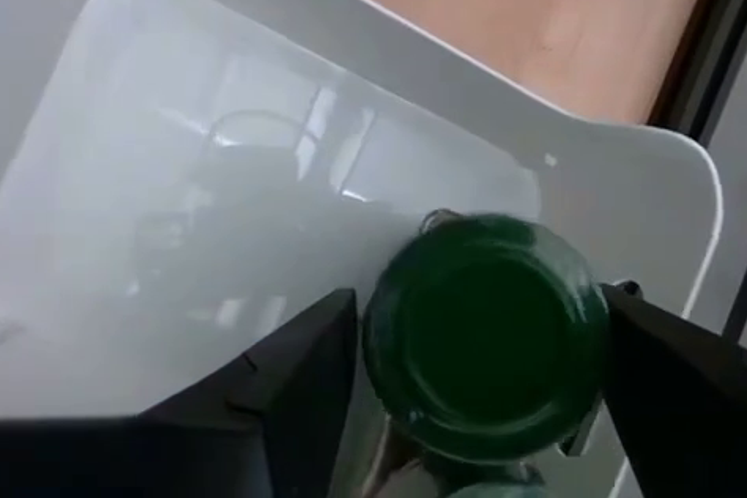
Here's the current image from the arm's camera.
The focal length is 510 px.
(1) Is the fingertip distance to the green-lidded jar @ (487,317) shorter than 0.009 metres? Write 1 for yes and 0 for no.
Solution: 0
